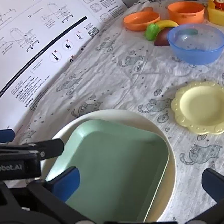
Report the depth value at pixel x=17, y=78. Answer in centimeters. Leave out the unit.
41
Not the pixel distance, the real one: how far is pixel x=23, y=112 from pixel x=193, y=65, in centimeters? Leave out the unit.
36
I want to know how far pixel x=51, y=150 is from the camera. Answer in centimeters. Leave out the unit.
19
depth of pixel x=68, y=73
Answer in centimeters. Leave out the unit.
41
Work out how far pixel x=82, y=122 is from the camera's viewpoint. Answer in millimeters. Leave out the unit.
287
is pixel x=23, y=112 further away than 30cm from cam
Yes.
